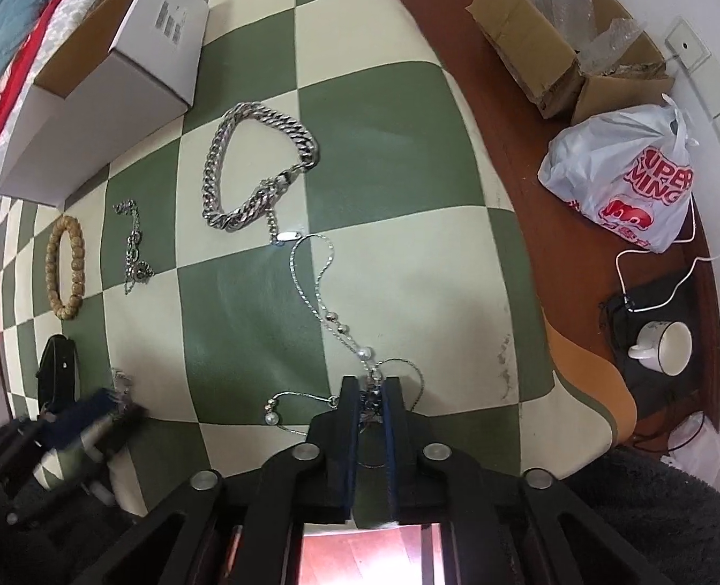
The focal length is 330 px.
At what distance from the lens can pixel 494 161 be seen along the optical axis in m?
0.55

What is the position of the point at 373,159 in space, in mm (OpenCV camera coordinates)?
(6, -57, 134)

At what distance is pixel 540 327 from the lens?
12.3 cm

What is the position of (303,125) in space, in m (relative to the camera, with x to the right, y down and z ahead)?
(-0.027, -0.080, 0.142)

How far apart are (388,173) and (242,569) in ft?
0.46

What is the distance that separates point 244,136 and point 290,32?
0.252 feet

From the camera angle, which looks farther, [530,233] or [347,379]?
[530,233]

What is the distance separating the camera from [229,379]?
5.68 inches

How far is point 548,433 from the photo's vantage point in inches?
4.55

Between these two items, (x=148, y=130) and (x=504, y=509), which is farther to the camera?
(x=148, y=130)

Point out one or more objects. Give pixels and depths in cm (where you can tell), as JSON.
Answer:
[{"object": "thin beaded necklace", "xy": [318, 281]}, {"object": "green-and-cream checkered table", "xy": [382, 114], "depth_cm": 13.5}, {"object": "white open box", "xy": [104, 94]}, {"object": "heavy silver chain", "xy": [254, 169]}]

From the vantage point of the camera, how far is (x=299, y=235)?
140mm

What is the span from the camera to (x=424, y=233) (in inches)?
5.07

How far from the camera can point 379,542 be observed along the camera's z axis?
1.830ft

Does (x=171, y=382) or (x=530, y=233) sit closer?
(x=171, y=382)

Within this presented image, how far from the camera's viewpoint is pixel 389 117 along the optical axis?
0.13 metres

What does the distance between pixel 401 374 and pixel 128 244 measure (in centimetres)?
17.4

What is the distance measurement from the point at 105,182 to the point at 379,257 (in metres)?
0.21
